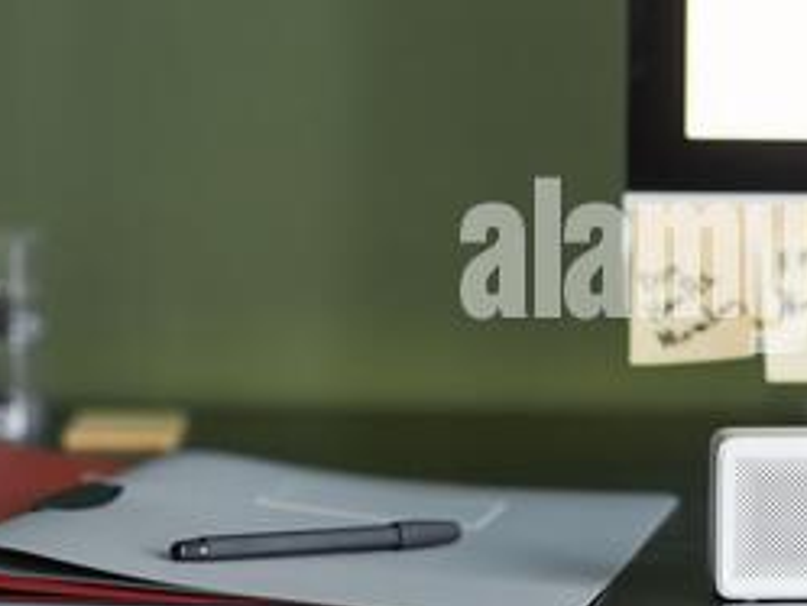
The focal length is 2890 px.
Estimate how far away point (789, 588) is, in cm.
118.0
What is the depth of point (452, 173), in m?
1.637
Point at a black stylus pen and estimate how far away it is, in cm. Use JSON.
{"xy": [315, 542], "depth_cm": 119.9}
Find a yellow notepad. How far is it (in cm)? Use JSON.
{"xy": [124, 432], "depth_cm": 152.4}
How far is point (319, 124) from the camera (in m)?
1.637
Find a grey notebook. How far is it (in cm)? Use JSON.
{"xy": [257, 494], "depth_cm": 130.3}
